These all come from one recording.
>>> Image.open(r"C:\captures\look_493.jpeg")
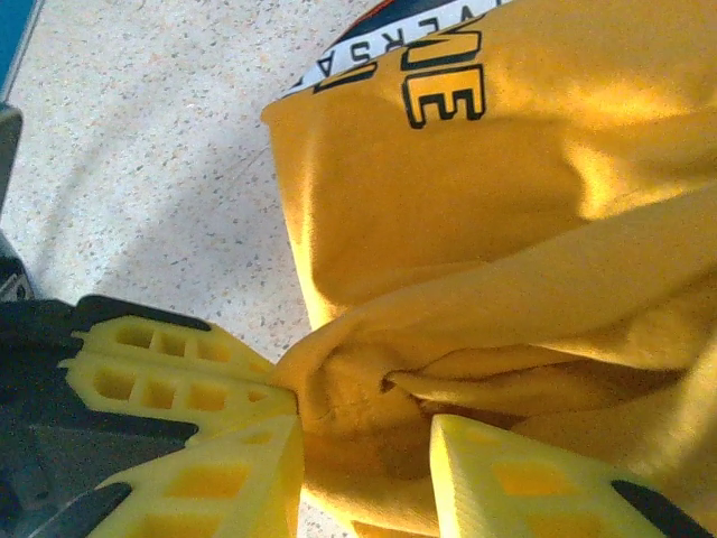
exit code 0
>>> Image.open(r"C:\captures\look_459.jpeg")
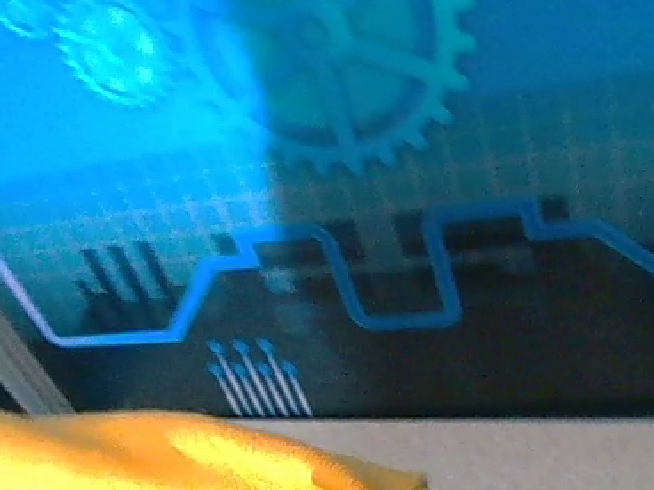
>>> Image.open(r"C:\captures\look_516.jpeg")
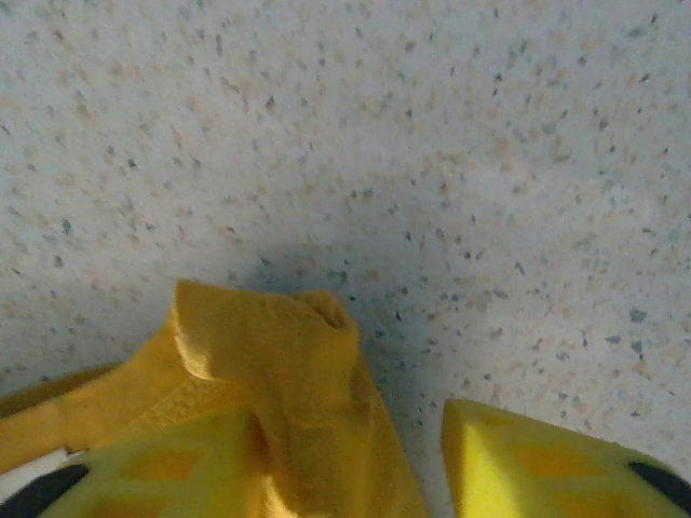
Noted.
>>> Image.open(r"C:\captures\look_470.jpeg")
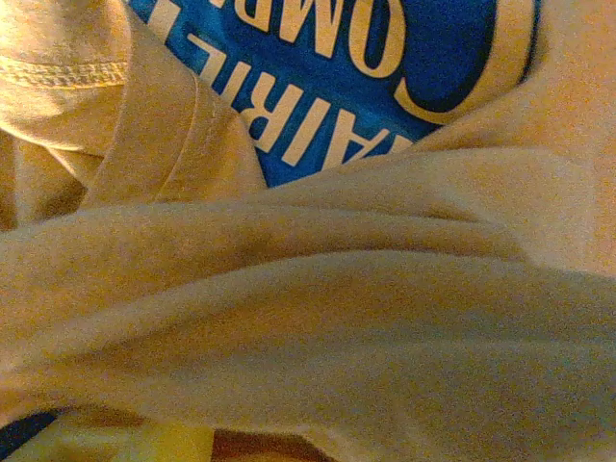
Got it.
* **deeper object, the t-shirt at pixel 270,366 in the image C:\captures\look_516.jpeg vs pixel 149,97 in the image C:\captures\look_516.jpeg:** pixel 149,97 in the image C:\captures\look_516.jpeg
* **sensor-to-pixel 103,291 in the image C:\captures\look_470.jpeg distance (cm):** 6.6
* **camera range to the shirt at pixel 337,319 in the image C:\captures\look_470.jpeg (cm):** 6.3
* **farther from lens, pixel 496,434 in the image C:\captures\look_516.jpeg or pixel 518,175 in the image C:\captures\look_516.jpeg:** pixel 518,175 in the image C:\captures\look_516.jpeg
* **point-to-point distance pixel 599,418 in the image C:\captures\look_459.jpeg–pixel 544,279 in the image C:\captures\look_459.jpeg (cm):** 20.4
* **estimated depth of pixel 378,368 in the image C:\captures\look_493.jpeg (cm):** 13.2
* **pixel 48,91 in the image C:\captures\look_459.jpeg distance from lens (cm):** 75.0
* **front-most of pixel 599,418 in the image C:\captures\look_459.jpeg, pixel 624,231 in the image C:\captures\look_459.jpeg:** pixel 624,231 in the image C:\captures\look_459.jpeg
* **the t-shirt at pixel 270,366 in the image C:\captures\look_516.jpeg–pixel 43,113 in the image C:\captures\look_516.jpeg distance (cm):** 10.7
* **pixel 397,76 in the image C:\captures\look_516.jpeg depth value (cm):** 11.4
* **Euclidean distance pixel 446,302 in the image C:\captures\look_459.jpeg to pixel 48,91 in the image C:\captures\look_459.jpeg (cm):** 47.9
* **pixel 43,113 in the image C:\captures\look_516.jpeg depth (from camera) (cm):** 12.6
